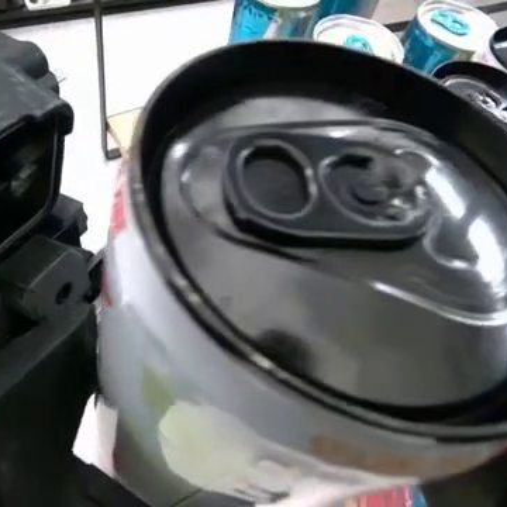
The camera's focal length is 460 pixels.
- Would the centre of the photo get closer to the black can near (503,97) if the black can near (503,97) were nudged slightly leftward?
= yes
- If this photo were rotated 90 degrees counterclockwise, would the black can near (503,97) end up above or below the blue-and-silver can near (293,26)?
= above
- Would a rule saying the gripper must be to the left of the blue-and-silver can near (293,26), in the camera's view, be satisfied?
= yes
